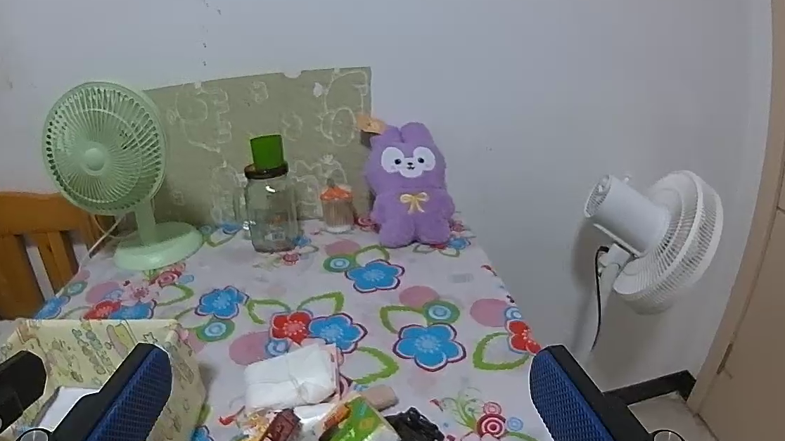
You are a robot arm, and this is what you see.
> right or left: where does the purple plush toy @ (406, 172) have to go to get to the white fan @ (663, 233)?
Right.
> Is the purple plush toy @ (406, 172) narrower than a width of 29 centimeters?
Yes.
